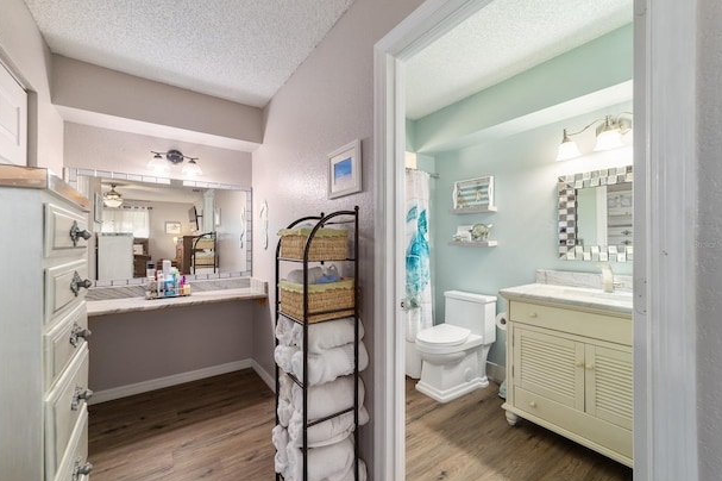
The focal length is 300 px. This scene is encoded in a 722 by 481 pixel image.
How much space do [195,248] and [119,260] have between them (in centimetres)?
58

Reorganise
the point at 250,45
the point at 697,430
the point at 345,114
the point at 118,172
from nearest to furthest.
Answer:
the point at 697,430
the point at 345,114
the point at 250,45
the point at 118,172

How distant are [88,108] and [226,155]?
1.04 m

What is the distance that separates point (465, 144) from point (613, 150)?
3.63 ft

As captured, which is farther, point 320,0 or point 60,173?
point 60,173

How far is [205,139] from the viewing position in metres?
2.69

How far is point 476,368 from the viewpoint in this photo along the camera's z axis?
2545mm

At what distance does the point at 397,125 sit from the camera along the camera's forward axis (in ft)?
4.51

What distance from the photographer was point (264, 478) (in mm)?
1573

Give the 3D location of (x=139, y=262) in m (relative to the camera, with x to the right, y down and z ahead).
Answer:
(-1.93, 0.19, 2.56)

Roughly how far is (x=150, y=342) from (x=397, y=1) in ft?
9.84

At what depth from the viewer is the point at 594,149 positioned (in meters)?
2.14

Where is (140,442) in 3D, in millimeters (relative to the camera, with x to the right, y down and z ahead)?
(-1386, 1269, 1836)

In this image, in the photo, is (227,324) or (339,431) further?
(227,324)

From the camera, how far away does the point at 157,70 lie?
2187 mm

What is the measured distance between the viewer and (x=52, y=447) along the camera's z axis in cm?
74

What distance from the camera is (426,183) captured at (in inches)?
115

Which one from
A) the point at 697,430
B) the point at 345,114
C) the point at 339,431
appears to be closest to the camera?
the point at 697,430

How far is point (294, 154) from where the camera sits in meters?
2.19

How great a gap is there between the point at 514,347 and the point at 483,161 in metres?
1.66

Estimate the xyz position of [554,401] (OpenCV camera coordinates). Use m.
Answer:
(1.15, 0.96, 1.80)

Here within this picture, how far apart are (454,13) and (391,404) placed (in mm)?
1623

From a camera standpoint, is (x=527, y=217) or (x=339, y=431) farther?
(x=527, y=217)
